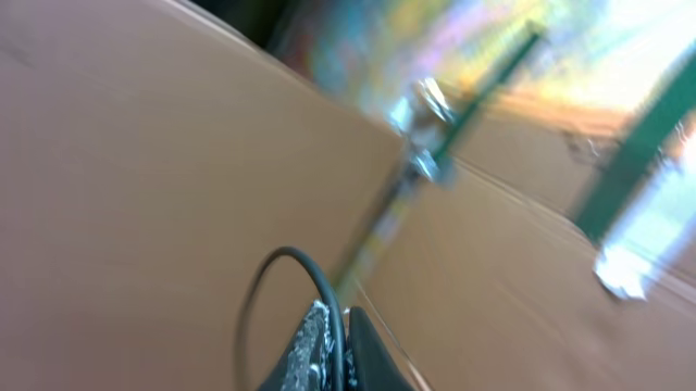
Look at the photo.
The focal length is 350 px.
Question: Tell me how far into the scene point x=603, y=134 sits, measured from the camera.
a: 0.813 m b: 2.895 m c: 1.534 m d: 0.431 m
Answer: d

Question: Estimate the camera's range to point x=661, y=155.
a: 0.765 m b: 0.170 m c: 0.360 m
Answer: c

Question: Say the depth of point x=629, y=212.
a: 0.376 m b: 0.717 m c: 1.368 m
Answer: a

Question: Camera distance of point x=560, y=163?
a: 0.462 m b: 0.870 m
Answer: a

Question: nearer the camera? point x=629, y=193 or point x=472, y=104
a: point x=472, y=104 b: point x=629, y=193
Answer: b

Question: Please report the distance between the lens and point x=241, y=267.
a: 0.210 m b: 1.080 m c: 0.625 m d: 0.362 m
Answer: c

